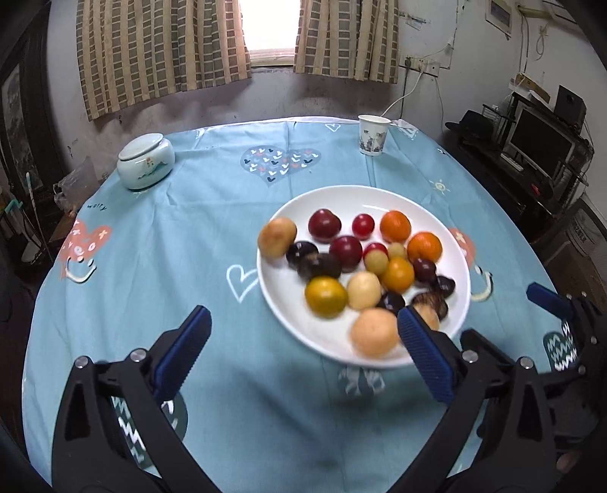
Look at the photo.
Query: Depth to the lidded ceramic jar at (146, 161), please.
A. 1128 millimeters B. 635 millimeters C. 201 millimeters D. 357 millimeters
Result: D
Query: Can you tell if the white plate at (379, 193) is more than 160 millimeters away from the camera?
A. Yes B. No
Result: A
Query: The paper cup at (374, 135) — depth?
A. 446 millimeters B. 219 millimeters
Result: A
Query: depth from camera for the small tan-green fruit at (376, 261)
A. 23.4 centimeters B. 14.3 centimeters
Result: A
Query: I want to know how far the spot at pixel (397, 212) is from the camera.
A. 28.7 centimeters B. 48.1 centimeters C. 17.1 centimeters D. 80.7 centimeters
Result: A
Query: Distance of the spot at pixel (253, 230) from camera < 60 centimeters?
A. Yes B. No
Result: A
